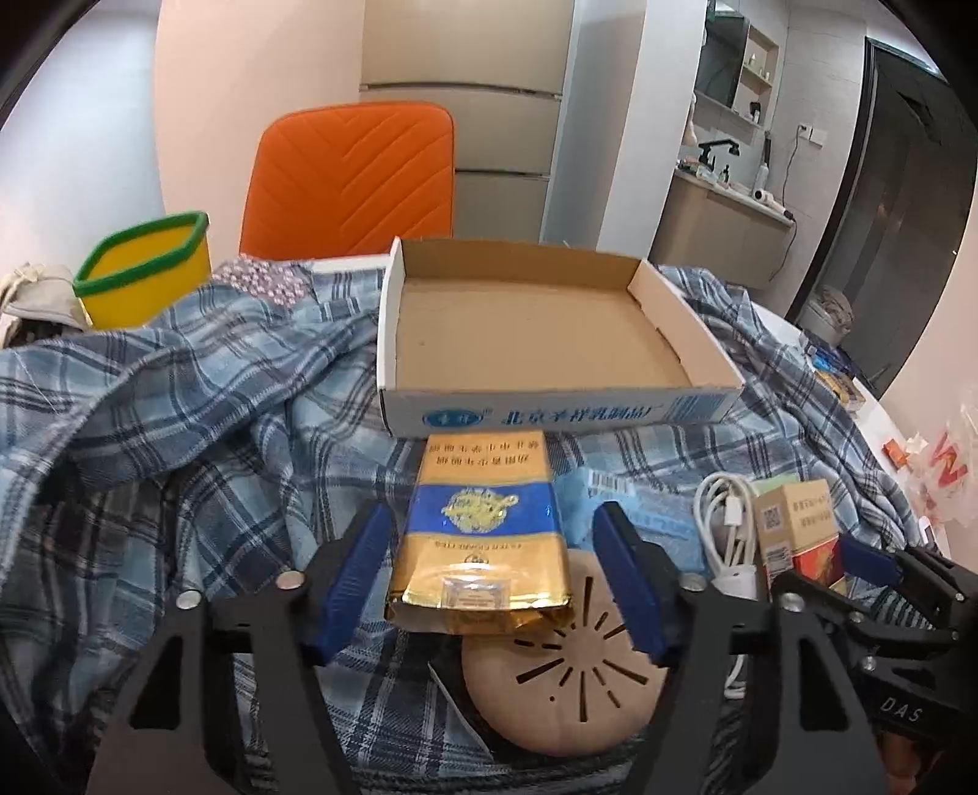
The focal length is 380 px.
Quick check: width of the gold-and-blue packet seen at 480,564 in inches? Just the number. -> 2.1
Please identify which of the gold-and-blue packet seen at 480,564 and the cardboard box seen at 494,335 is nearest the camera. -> gold-and-blue packet
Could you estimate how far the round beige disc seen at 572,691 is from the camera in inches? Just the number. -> 3.7
